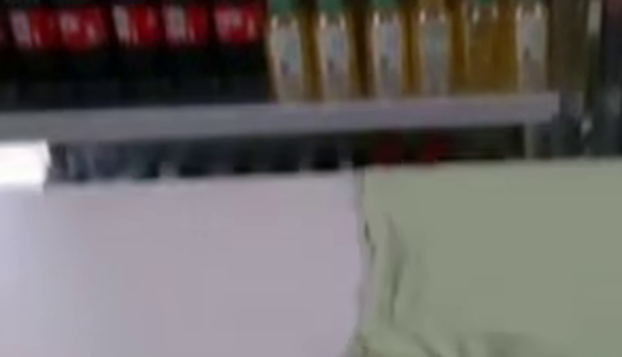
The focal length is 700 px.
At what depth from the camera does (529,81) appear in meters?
1.050

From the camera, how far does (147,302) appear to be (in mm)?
396

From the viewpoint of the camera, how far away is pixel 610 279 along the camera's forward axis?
1.216 ft

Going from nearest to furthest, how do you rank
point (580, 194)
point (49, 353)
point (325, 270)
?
point (49, 353), point (325, 270), point (580, 194)

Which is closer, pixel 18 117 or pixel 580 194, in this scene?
pixel 580 194

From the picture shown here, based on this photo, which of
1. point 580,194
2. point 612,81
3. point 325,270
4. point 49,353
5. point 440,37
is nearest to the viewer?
point 49,353

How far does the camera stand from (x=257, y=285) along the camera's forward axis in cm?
40.4

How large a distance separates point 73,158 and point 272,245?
1.003 m

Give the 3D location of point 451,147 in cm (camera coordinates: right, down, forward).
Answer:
(25.9, -5.7, 127.1)

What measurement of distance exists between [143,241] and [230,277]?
0.083 meters

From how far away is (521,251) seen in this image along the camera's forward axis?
0.411 m

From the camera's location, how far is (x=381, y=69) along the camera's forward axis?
42.10 inches

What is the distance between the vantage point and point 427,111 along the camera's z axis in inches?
41.52

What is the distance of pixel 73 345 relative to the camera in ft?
1.190

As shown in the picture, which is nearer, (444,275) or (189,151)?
(444,275)

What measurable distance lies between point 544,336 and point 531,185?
18.9cm

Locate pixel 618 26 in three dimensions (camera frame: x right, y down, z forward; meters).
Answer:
(0.410, -0.205, 0.898)

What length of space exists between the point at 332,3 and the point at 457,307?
2.503ft

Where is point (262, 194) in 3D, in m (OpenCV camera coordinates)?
(-0.034, 0.013, 0.532)

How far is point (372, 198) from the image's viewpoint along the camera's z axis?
0.492 metres

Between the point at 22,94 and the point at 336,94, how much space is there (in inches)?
18.10

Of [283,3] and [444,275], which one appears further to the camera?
[283,3]

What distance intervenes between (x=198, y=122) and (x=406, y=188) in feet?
2.066
